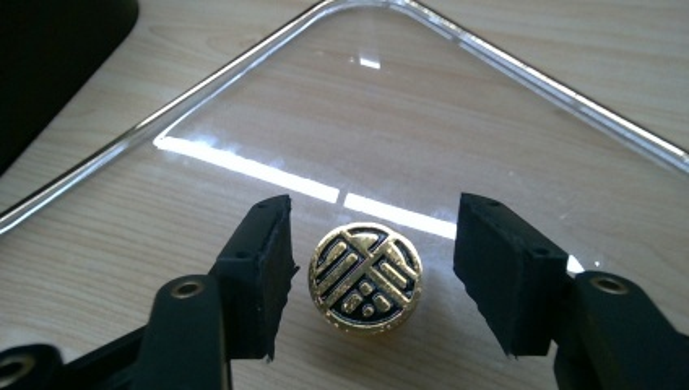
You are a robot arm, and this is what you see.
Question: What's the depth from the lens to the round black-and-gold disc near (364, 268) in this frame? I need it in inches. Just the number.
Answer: 4.3

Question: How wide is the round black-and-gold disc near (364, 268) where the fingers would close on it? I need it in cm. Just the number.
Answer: 3.4

